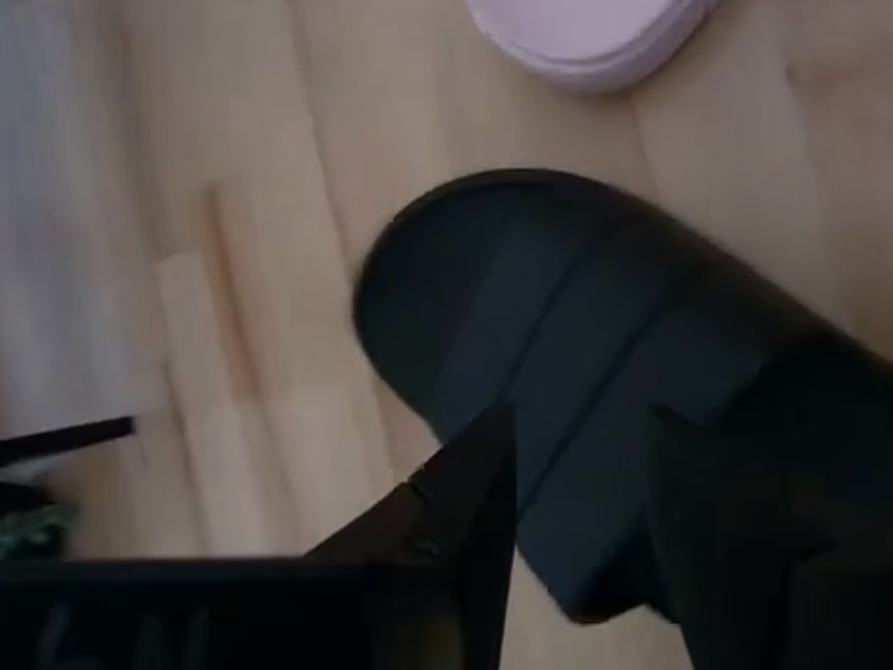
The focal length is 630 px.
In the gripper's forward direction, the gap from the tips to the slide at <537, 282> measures 9 centimetres.
